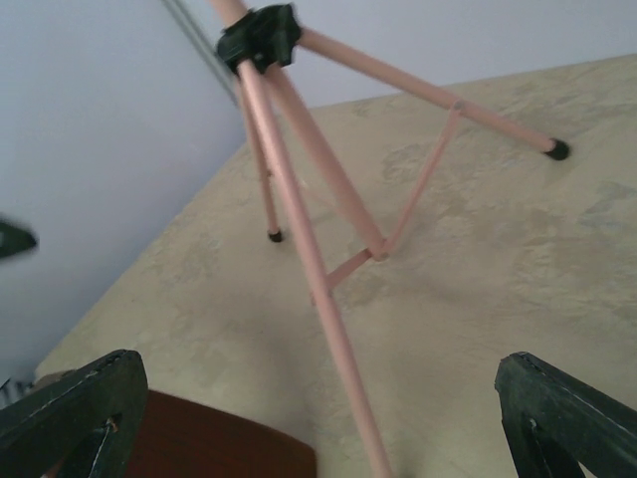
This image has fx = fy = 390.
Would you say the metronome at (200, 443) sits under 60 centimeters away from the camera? yes
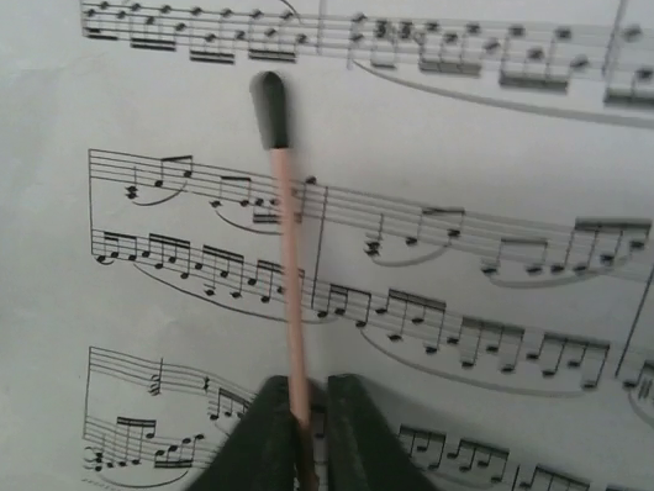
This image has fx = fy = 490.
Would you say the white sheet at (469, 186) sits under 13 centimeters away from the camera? yes
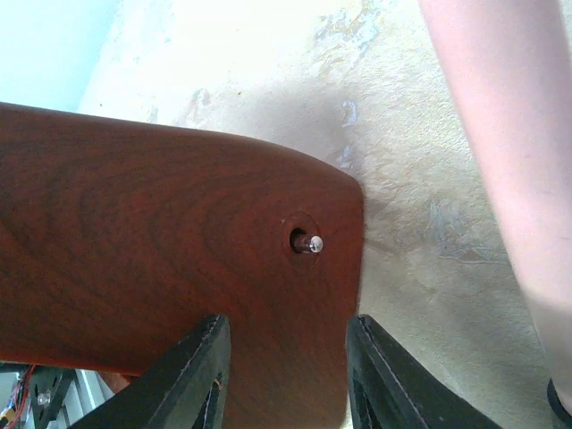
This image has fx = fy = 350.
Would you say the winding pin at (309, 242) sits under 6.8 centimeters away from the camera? no
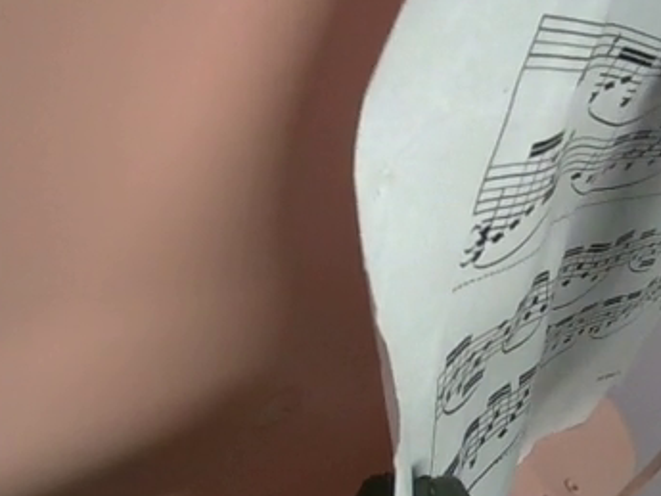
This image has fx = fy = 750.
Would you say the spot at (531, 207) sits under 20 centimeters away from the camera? yes
